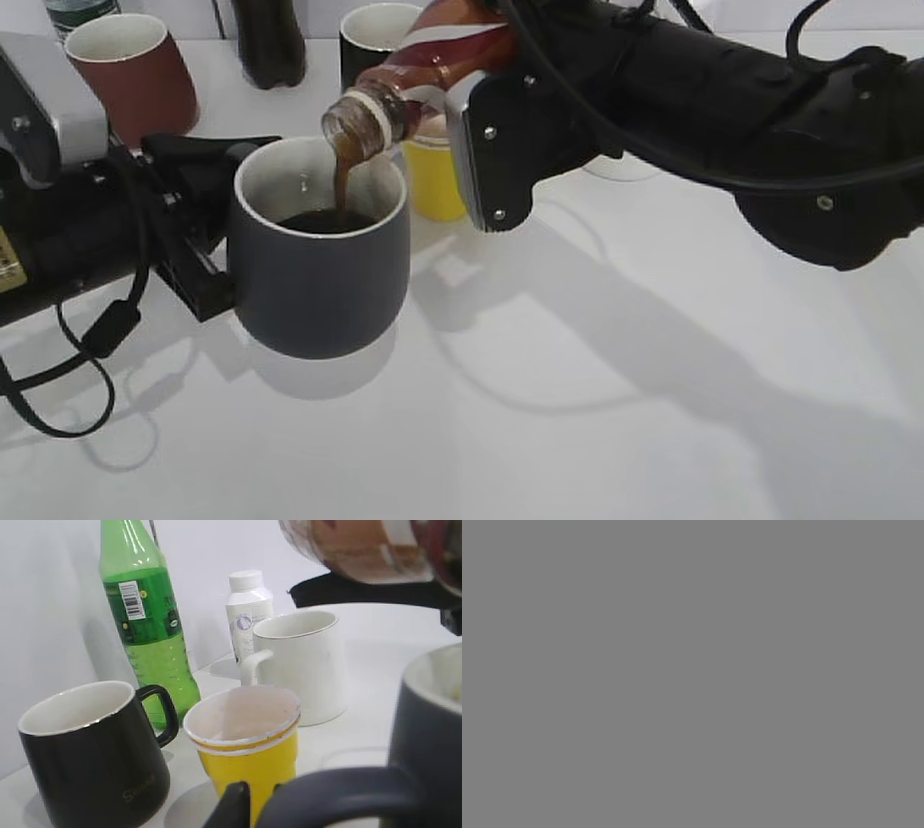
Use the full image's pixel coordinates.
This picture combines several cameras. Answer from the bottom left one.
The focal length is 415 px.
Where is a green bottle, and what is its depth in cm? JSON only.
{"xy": [145, 614], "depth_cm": 38.3}
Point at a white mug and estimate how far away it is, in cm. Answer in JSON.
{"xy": [301, 665], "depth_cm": 37.4}
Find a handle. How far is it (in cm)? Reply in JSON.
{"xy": [335, 801], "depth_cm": 7.2}
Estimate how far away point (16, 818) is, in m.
0.34
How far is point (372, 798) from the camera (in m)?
0.07
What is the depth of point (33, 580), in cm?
40.6
